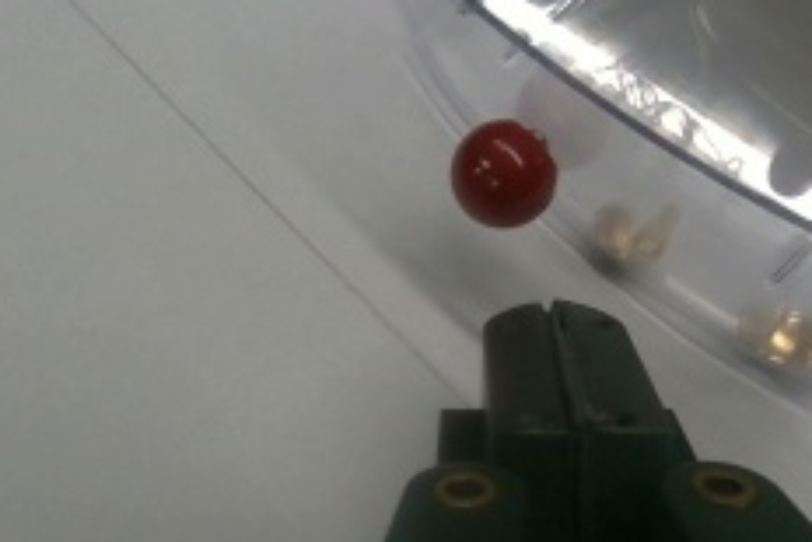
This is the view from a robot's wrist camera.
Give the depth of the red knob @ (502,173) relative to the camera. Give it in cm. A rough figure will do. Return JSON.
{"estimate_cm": 12}
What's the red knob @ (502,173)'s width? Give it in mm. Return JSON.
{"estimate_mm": 17}
